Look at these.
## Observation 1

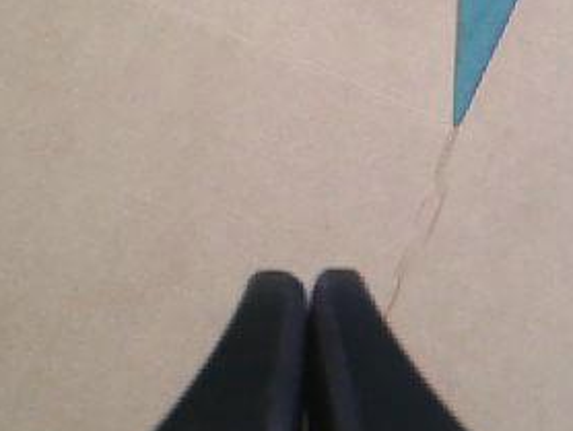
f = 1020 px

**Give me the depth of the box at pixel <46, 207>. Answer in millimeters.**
319

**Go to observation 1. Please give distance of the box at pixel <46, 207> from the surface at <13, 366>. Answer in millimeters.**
48

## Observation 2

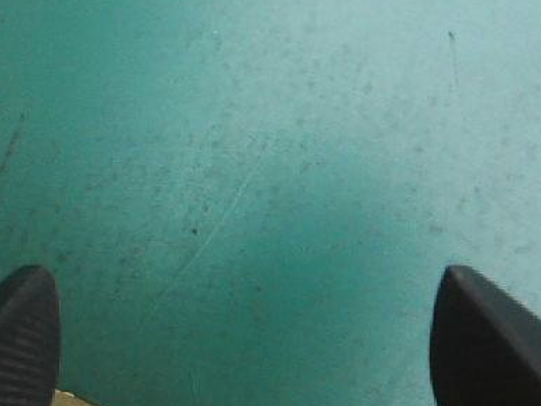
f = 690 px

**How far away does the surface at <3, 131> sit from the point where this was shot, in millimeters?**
265

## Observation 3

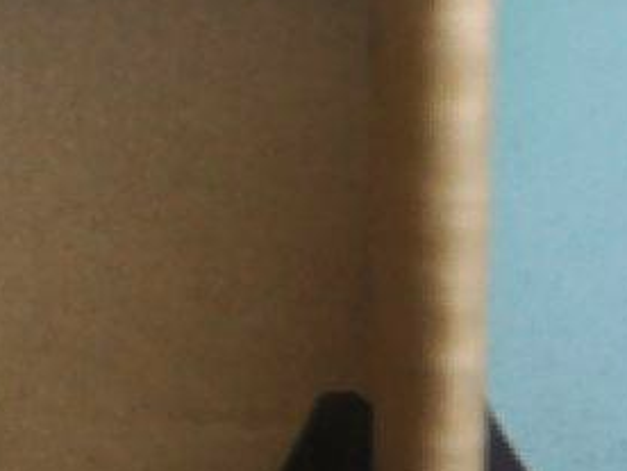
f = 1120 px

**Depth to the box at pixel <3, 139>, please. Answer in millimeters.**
166

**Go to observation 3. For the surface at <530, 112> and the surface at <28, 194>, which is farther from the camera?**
surface at <530, 112>

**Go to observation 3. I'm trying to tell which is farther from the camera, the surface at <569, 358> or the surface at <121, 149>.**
surface at <569, 358>

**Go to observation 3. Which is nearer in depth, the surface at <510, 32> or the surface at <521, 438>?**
surface at <521, 438>

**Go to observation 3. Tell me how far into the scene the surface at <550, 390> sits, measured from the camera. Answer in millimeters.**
386

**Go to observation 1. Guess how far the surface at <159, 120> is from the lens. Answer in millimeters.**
329

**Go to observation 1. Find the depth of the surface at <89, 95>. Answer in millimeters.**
330

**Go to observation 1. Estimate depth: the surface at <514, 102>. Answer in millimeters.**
342

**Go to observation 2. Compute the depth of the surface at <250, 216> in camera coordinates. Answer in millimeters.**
258

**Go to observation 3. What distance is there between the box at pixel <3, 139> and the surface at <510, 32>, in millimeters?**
307

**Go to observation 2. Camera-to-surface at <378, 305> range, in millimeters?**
255

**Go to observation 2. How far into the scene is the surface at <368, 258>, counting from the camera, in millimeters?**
255

